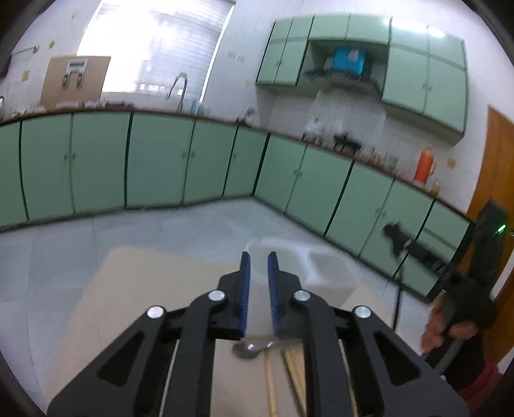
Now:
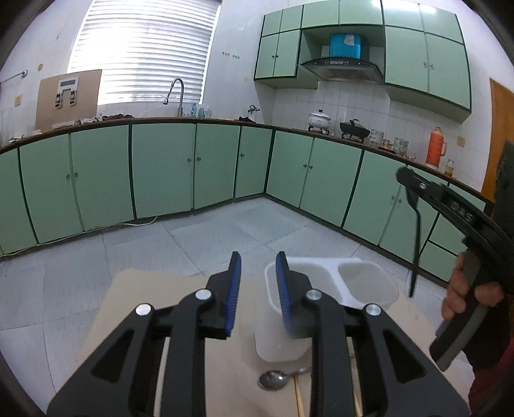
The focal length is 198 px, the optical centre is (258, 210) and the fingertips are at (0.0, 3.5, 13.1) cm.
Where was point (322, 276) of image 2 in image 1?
[294, 261]
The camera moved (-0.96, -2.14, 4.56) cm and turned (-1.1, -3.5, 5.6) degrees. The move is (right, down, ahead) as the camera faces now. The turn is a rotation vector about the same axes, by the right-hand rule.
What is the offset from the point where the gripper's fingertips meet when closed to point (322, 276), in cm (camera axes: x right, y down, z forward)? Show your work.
Same point in image 1: (294, 261)
Lens distortion: too large to triangulate
Estimated depth: about 19.3 cm
Right of the camera: about 6.8 cm
Down from the camera: about 6.9 cm
From the fingertips = (right, down, depth) - fingertips = (6.8, 6.9, 19.3) - (0.0, 3.5, 13.1) = (6.8, 3.4, 6.2) cm
Would closing now pinch that exact spot? no
